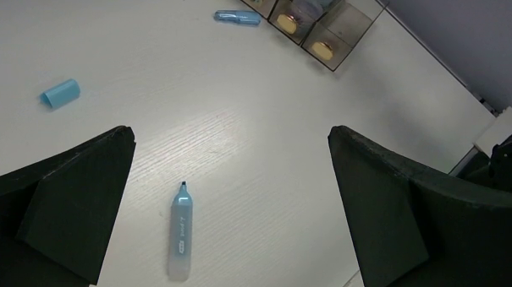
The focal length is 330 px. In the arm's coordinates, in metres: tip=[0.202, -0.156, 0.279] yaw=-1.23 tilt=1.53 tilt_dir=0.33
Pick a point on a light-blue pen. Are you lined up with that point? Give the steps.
Light-blue pen: pixel (182, 207)
Going straight down, the gripper lands at: (167, 251)
Gap right in the image ≈ 0.010 m
Gap up in the image ≈ 0.046 m
Image right, in the arm's axes = (cos(yaw), sin(yaw)) = (cos(-1.23), sin(-1.23)) = (0.334, -0.942)
Image up, in the arm's axes = (-sin(yaw), cos(yaw)) = (0.942, 0.334)
Move = gap right × image right + gap up × image up = 0.010 × (0.334, -0.942) + 0.046 × (0.942, 0.334) = (0.047, 0.006) m
New position = tip + move = (0.202, -0.156) + (0.047, 0.006) = (0.249, -0.150) m
Distance to move = √(0.047² + 0.006²) = 0.047 m
Lined up (within 0.02 m)? 0.047 ≥ 0.02, so no
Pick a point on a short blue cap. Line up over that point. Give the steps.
Short blue cap: pixel (61, 94)
Going straight down, the gripper lands at: (167, 251)
Gap right in the image ≈ -0.154 m
Gap up in the image ≈ 0.166 m
Image right, in the arm's axes = (cos(yaw), sin(yaw)) = (cos(-1.23), sin(-1.23)) = (0.334, -0.942)
Image up, in the arm's axes = (-sin(yaw), cos(yaw)) = (0.942, 0.334)
Move = gap right × image right + gap up × image up = -0.154 × (0.334, -0.942) + 0.166 × (0.942, 0.334) = (0.105, 0.201) m
New position = tip + move = (0.202, -0.156) + (0.105, 0.201) = (0.307, 0.045) m
Distance to move = √(0.105² + 0.201²) = 0.227 m
Lined up before the move (within 0.02 m)? 0.227 ≥ 0.02, so no
